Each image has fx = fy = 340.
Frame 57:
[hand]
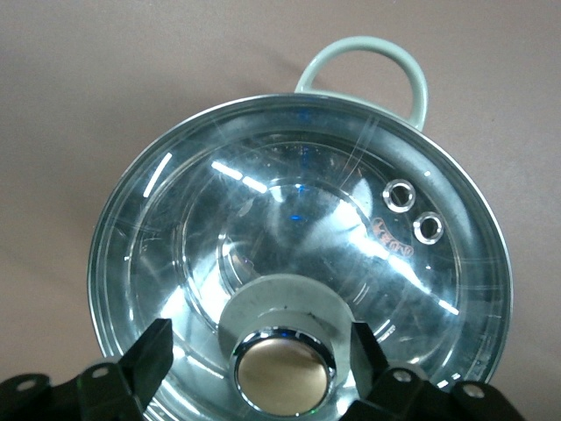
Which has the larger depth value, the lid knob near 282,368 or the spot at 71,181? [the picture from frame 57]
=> spot at 71,181
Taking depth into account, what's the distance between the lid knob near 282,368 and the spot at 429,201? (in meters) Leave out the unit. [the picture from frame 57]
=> 0.119
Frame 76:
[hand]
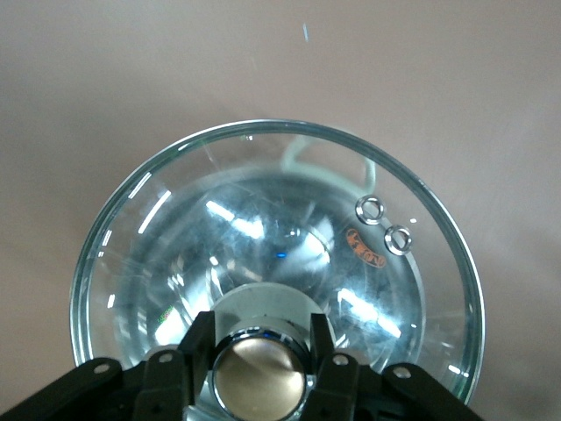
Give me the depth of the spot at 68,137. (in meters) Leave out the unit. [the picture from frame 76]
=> 0.365
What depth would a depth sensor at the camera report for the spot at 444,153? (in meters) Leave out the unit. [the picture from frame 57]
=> 0.166
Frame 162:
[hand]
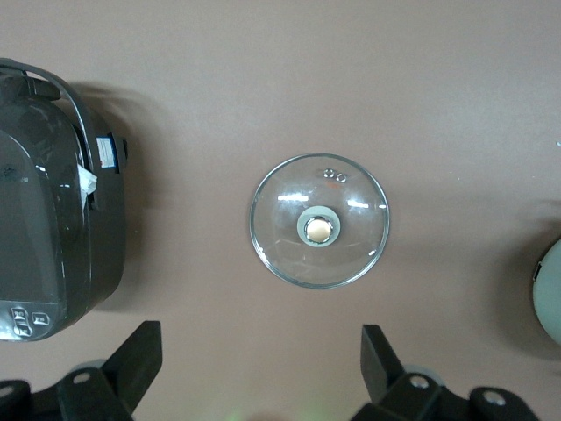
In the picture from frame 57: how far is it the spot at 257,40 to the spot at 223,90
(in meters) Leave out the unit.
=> 0.051
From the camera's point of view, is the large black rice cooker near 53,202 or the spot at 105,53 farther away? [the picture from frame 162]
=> spot at 105,53
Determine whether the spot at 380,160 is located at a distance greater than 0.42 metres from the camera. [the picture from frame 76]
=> nope
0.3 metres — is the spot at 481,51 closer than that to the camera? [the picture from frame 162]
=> nope
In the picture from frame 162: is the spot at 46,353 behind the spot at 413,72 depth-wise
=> yep
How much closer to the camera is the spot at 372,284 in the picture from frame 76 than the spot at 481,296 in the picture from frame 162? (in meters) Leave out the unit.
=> 0.360
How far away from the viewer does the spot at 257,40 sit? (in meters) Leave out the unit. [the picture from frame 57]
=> 0.289
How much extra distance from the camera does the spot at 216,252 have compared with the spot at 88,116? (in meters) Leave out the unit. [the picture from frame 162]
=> 0.160
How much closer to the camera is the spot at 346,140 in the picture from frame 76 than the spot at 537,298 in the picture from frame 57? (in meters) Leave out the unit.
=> 0.105
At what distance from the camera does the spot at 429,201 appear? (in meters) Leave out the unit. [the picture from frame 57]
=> 0.188
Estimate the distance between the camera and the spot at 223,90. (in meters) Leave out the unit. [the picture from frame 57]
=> 0.301
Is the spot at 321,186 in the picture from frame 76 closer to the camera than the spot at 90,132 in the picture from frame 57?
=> yep
